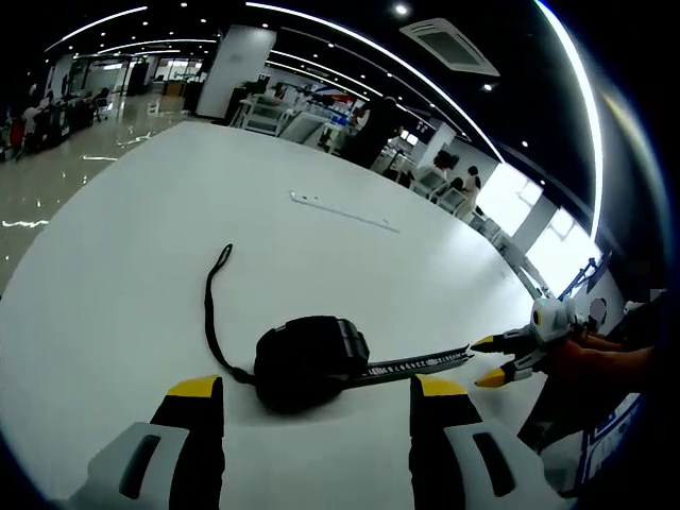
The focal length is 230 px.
**What's the depth of the white power strip at (342,213) in this frame? Say it as you would aloud.**
Five hundred millimetres.

**does the camera sit more than 80 millimetres from pixel (234,381)
True or false?**
True.

**Can you measure the white power strip at (342,213) to the black tape measure at (310,360)? Say it as you would aloud.**
Four hundred thirteen millimetres.

**What's the depth of the black tape measure at (310,360) in this frame? Say it as you would aloud.**
One hundred thirty-five millimetres.

**Between pixel (224,369) and pixel (354,102), which is at greater depth?**
Pixel (354,102).

**Estimate the true distance between pixel (234,381) and pixel (354,102). Say it as you would aloud.**
Six thousand six hundred sixty-five millimetres.

